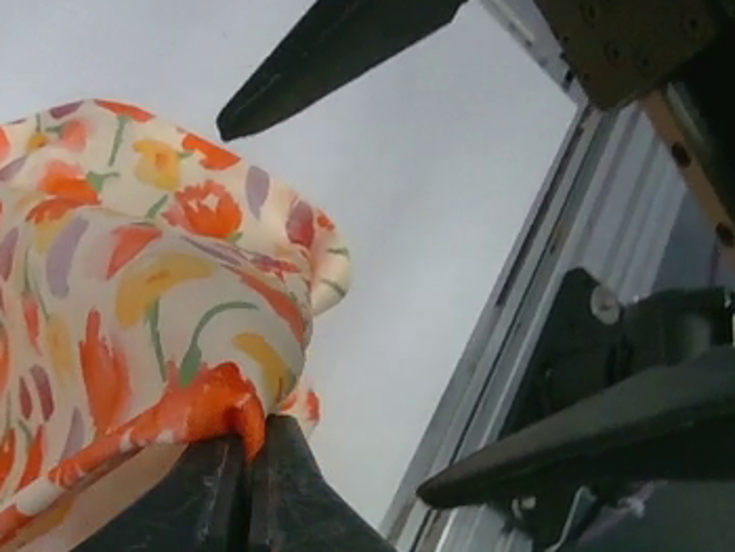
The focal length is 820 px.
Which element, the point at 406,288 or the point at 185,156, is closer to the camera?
the point at 185,156

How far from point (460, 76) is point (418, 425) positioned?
263 millimetres

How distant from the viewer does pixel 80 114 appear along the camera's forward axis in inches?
16.28

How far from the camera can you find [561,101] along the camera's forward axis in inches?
26.80

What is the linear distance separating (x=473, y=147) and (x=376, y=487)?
260mm

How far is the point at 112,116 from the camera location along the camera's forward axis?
41.6cm

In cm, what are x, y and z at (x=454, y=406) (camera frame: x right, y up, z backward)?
(5.5, -8.4, -53.3)

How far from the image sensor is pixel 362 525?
0.089 meters

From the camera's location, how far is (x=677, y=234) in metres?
0.726

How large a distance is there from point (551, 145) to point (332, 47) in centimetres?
52.1

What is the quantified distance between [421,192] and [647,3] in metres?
0.406

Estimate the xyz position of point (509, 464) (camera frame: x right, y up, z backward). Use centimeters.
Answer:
(2.8, -3.7, -16.3)

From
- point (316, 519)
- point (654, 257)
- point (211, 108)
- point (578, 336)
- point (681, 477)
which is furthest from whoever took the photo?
point (654, 257)

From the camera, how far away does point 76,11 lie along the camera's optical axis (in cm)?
45.2

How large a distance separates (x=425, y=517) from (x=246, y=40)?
31.3cm

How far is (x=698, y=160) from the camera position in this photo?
0.182 meters

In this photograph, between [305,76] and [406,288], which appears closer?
[305,76]

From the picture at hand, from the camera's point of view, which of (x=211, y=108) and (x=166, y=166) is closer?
(x=166, y=166)

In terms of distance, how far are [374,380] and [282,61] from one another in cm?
35.5

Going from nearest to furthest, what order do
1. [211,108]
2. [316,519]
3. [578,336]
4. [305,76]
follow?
[316,519] < [305,76] < [211,108] < [578,336]

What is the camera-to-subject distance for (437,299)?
0.549 meters

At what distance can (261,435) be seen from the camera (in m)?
0.124

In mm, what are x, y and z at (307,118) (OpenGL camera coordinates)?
(-39, 99, -526)
